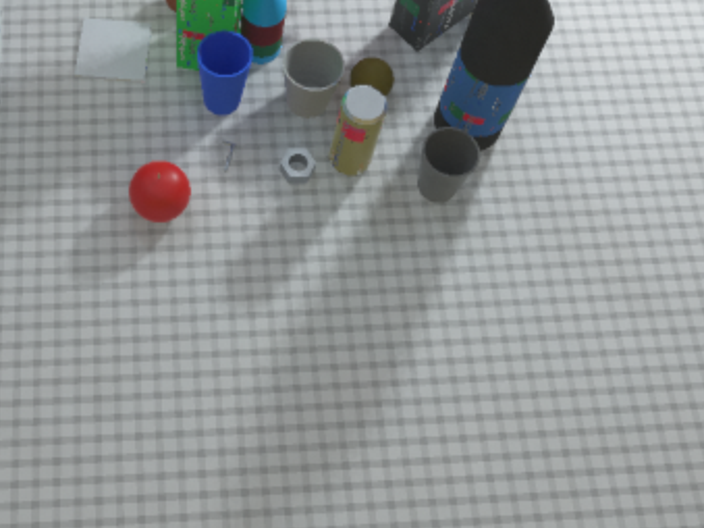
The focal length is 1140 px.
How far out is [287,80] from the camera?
1378 mm

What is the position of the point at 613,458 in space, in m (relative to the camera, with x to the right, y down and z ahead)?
(0.288, 0.214, 1.325)

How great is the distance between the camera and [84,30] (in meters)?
1.45

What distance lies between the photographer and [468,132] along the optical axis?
1.42m

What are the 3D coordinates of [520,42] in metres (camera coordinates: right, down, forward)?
(0.182, -0.240, 1.245)

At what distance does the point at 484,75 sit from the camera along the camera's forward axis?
1.31 metres

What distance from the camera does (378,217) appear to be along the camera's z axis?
1406 millimetres

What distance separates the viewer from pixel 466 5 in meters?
1.51

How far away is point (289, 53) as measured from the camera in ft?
4.57

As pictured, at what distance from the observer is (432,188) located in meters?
1.39

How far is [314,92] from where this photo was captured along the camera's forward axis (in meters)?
1.37
